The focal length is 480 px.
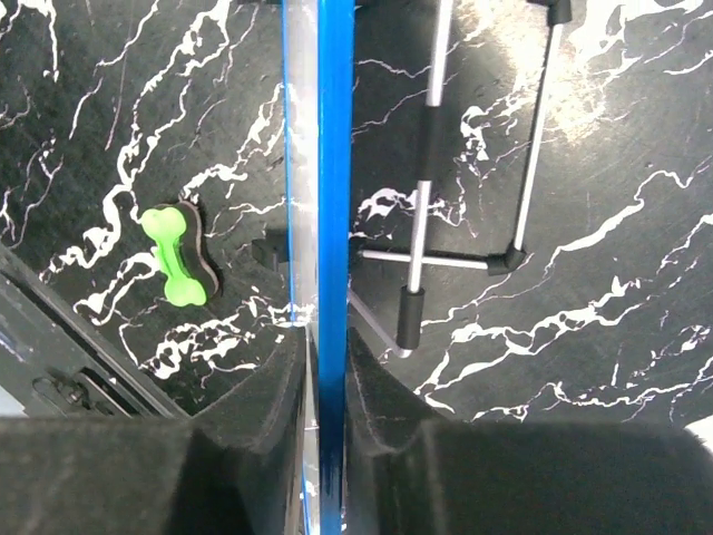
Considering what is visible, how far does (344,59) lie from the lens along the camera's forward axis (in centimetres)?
7.5

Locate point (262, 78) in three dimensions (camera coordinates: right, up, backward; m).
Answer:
(-0.058, 0.115, -0.293)

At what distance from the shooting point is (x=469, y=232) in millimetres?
305

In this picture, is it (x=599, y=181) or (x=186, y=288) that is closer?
(x=599, y=181)

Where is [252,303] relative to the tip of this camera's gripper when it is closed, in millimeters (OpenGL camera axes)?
(-62, -8, -212)

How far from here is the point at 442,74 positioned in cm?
27.1

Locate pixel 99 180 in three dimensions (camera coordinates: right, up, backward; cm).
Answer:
(-18.9, 6.5, -34.5)

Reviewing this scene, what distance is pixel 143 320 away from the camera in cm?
38.9

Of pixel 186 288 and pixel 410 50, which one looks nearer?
pixel 410 50

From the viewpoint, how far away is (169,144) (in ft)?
1.056

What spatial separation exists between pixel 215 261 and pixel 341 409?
0.892ft

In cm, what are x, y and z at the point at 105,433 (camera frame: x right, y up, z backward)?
(-1.8, -1.2, -3.3)

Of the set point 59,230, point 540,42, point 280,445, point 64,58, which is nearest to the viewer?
point 280,445

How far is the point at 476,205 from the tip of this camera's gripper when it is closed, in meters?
0.182

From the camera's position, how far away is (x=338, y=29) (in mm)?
73

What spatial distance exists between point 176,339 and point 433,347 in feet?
0.683

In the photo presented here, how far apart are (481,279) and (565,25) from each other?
14.8 cm

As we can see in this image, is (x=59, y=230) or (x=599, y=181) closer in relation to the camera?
(x=599, y=181)

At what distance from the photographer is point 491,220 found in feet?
0.981

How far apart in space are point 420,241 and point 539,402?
14.6 cm

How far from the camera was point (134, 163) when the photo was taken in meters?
0.333

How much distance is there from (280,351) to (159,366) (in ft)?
1.090

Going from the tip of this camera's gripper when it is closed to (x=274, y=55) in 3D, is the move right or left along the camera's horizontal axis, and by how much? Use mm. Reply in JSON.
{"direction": "left", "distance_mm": 33}

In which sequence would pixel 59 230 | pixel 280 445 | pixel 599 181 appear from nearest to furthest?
pixel 280 445
pixel 599 181
pixel 59 230

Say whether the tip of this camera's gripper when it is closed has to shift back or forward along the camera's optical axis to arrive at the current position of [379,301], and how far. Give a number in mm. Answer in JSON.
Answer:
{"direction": "forward", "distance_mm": 187}

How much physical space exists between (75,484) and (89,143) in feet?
1.195

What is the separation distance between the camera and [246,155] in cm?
31.4
